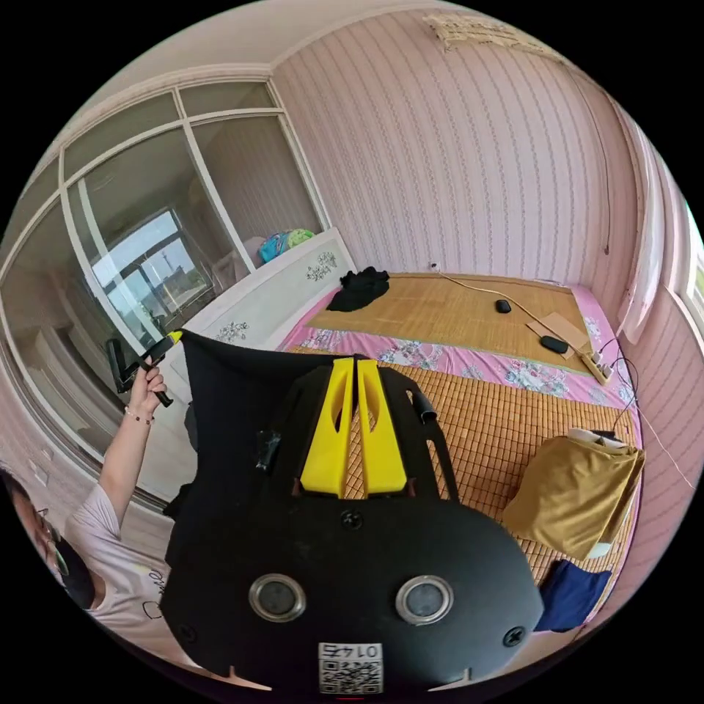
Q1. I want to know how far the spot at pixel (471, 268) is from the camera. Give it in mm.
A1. Somewhere near 1367 millimetres.

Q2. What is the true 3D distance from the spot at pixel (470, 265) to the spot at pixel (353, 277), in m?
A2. About 0.963 metres.

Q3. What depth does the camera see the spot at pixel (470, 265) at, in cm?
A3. 135.3 centimetres from the camera.

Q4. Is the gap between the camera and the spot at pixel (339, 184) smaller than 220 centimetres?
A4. Yes

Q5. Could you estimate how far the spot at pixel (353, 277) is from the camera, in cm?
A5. The spot at pixel (353, 277) sits about 167.1 centimetres away.

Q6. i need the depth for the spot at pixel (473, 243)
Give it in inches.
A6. That's 48.2 inches.

